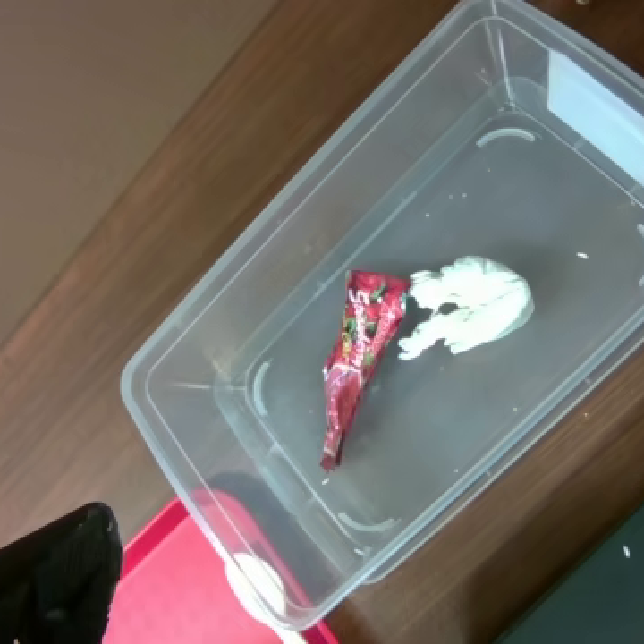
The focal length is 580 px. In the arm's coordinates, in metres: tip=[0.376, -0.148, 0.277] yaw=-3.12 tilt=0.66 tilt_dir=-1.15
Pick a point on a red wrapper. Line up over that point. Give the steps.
Red wrapper: pixel (376, 292)
Going straight down, the gripper lands at: (531, 452)
Offset right in the picture ≈ -0.096 m
Offset up in the picture ≈ 0.103 m
Picture right, in the arm's axes = (cos(yaw), sin(yaw)) = (cos(-3.12), sin(-3.12)) = (-1.000, -0.022)
Picture up, in the arm's axes = (-sin(yaw), cos(yaw)) = (0.022, -1.000)
Move = offset right × picture right + offset up × picture up = -0.096 × (-1.000, -0.022) + 0.103 × (0.022, -1.000) = (0.098, -0.101) m
Goal = tip + move = (0.376, -0.148) + (0.098, -0.101) = (0.474, -0.249) m
Distance to move = √(0.098² + (-0.101)²) = 0.141 m
Lined up to begin with (within 0.02 m)? 0.141 ≥ 0.02, so no
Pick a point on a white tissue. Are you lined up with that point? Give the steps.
White tissue: pixel (476, 285)
Going straight down, the gripper lands at: (531, 452)
Offset right in the picture ≈ -0.027 m
Offset up in the picture ≈ 0.102 m
Picture right, in the arm's axes = (cos(yaw), sin(yaw)) = (cos(-3.12), sin(-3.12)) = (-1.000, -0.022)
Picture up, in the arm's axes = (-sin(yaw), cos(yaw)) = (0.022, -1.000)
Move = offset right × picture right + offset up × picture up = -0.027 × (-1.000, -0.022) + 0.102 × (0.022, -1.000) = (0.029, -0.101) m
Goal = tip + move = (0.376, -0.148) + (0.029, -0.101) = (0.405, -0.249) m
Distance to move = √(0.029² + (-0.101)²) = 0.105 m
Lined up (within 0.02 m)? 0.105 ≥ 0.02, so no
